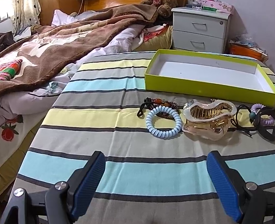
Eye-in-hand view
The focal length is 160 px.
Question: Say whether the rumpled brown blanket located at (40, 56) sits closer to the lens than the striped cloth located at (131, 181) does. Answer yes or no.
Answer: No.

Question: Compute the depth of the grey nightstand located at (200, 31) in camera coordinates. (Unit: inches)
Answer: 37 in.

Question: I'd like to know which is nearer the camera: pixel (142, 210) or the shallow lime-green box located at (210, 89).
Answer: Pixel (142, 210).

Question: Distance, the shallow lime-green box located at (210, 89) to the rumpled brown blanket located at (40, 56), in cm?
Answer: 86 cm.

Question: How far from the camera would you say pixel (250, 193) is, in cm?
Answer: 6 cm.

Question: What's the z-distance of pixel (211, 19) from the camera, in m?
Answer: 0.85 m.

